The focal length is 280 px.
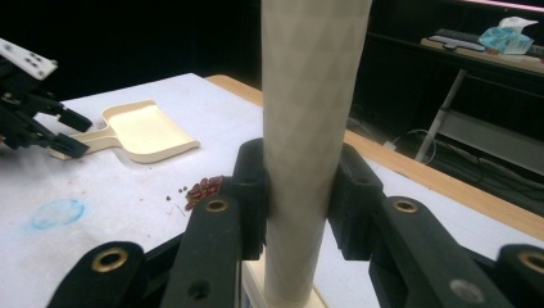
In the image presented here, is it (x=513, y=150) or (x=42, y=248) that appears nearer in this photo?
(x=42, y=248)

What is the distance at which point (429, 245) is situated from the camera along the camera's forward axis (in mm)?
57

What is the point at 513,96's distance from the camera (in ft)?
4.233

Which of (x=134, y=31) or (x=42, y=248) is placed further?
(x=134, y=31)

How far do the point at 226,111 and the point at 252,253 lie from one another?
50.0 centimetres

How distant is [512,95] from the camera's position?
129.2 centimetres

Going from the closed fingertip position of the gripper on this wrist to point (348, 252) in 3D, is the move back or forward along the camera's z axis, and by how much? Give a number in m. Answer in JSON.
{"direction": "back", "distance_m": 0.031}

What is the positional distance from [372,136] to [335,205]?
6.416ft

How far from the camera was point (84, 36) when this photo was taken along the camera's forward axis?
1.044 meters

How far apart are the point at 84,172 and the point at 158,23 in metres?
1.105

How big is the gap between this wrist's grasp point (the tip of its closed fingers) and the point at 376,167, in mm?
374

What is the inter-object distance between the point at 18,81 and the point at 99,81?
3.111ft

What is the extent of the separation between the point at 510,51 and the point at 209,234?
1357 millimetres

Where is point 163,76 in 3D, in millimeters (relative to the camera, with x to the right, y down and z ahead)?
(-540, -388, 1392)

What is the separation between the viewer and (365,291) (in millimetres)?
272

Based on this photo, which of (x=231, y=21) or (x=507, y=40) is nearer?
(x=507, y=40)

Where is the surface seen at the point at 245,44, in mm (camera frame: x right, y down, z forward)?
(-150, -638, 1624)

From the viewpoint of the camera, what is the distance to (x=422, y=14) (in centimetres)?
160.9

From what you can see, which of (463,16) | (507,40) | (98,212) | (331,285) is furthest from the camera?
(463,16)

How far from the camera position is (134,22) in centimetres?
116.7

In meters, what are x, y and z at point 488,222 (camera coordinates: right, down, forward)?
(0.288, 0.092, 0.368)

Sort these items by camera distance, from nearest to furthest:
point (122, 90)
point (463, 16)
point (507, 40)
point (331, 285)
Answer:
point (331, 285) → point (122, 90) → point (507, 40) → point (463, 16)

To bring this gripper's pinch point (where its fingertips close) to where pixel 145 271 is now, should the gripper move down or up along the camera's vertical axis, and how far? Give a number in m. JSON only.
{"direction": "down", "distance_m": 0.019}

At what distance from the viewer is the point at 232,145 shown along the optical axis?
18.22 inches

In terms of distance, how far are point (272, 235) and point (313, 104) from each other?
52 millimetres

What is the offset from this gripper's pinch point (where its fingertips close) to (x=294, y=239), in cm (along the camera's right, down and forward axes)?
(-0.1, 2.2, -1.8)

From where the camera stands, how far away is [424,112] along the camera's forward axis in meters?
1.641
